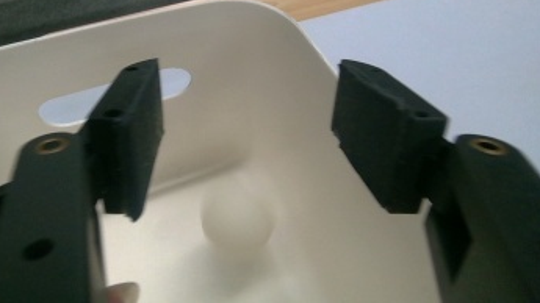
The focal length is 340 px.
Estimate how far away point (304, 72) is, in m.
0.153
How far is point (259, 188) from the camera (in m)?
0.249
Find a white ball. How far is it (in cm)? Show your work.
Location: (237, 217)
Edges: (204, 200), (266, 243)
Size in pixels = √((266 − 204)² + (243 − 200)²) = 75 px
Real size ≈ 5.3 cm
Depth = focal length × real size ÷ size in pixels = 340 × 5.3 ÷ 75 = 24.0 cm
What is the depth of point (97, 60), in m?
0.161
